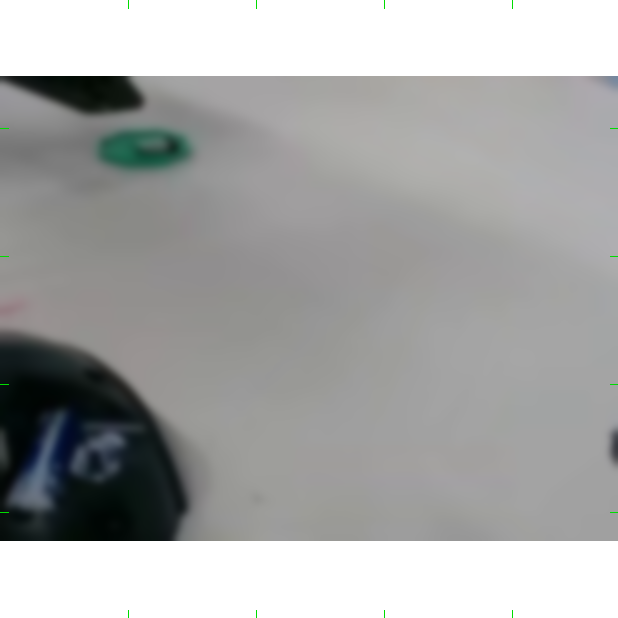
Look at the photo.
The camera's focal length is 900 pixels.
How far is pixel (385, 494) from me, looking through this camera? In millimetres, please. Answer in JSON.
{"answer_mm": 240}
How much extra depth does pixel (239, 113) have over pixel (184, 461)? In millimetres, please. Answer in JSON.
{"answer_mm": 284}
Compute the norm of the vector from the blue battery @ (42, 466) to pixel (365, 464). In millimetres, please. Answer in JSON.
{"answer_mm": 90}
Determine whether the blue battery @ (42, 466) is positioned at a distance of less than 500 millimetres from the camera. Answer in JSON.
{"answer": true}
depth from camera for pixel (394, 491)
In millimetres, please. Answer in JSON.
{"answer_mm": 241}
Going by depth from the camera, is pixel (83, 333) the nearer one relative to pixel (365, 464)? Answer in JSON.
{"answer": false}
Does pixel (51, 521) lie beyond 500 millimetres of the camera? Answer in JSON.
{"answer": false}
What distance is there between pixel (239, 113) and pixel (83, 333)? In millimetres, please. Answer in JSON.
{"answer_mm": 259}
